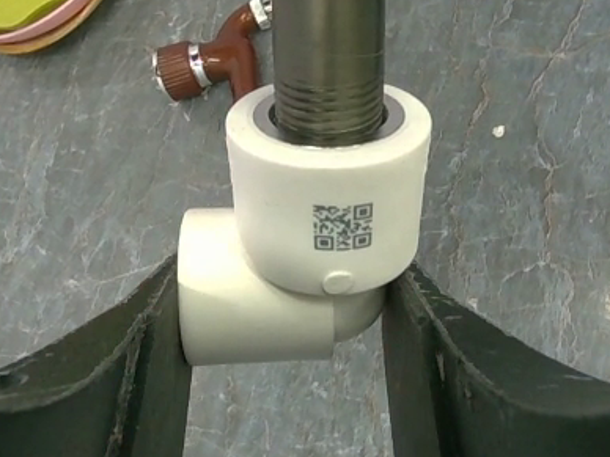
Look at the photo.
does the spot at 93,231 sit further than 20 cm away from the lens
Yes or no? yes
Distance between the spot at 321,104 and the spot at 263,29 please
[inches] They're about 13.4 in apart.
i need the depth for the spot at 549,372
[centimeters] Estimated at 8.2 cm.
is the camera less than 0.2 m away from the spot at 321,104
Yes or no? yes
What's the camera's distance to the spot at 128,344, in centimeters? Approximately 9.1 cm.
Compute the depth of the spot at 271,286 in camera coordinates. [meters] About 0.120 m.
